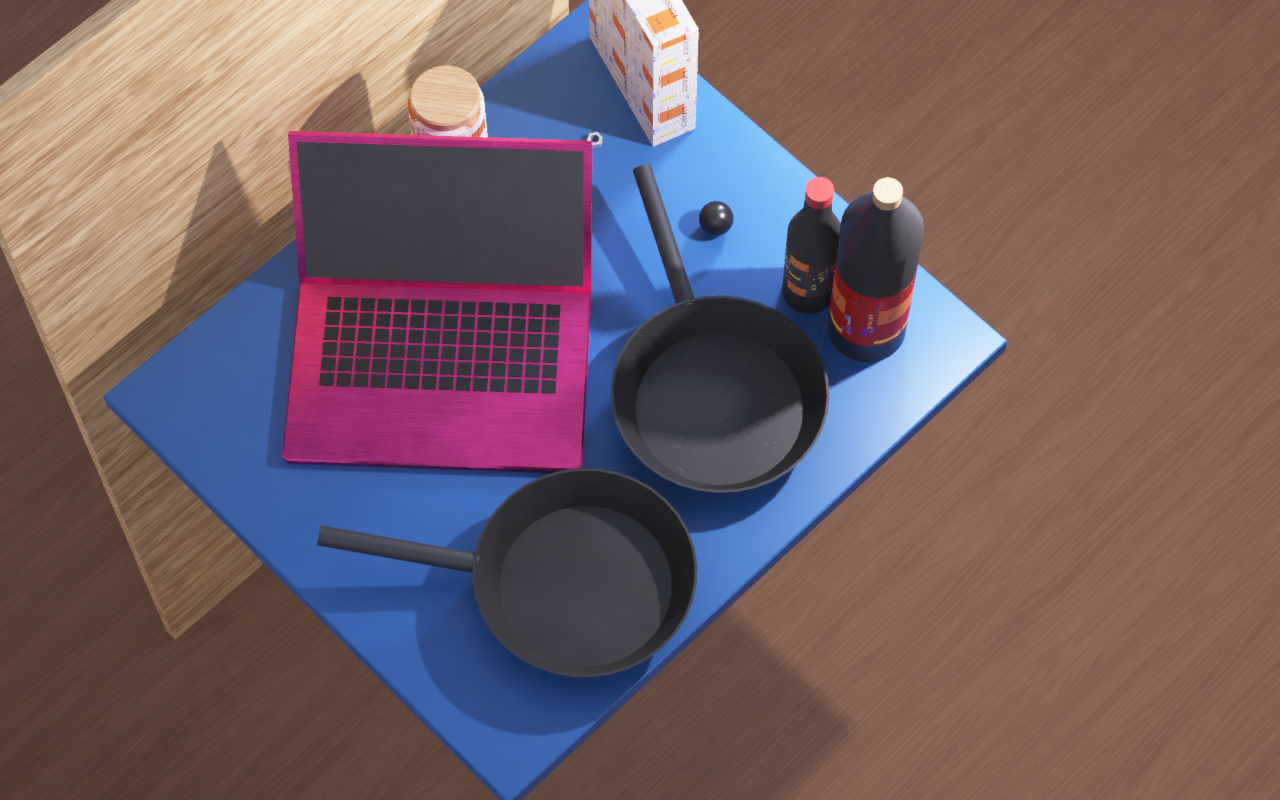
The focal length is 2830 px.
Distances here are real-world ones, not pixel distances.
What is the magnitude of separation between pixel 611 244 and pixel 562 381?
0.19 meters

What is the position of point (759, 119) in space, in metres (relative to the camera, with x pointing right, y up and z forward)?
(0.183, 0.429, 4.337)

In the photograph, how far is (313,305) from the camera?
319.3 cm

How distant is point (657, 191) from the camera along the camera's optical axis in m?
3.19

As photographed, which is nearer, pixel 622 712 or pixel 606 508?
pixel 606 508

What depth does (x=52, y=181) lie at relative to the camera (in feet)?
9.55

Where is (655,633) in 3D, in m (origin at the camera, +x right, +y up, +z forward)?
(0.017, -0.250, 3.030)

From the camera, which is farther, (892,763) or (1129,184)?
(1129,184)

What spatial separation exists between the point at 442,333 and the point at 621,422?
0.778ft

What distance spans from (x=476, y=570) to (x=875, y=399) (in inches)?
19.35

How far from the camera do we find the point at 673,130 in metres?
3.28

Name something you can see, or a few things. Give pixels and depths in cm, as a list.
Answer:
- laptop (440, 302): 319.3 cm

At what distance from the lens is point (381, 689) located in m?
3.94

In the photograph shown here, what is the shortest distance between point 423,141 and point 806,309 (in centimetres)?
47.3

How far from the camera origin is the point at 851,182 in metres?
4.29

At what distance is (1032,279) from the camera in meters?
4.22

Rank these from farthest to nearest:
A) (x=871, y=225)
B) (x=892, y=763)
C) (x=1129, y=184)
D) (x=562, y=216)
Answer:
(x=1129, y=184)
(x=892, y=763)
(x=562, y=216)
(x=871, y=225)

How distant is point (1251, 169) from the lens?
4297mm
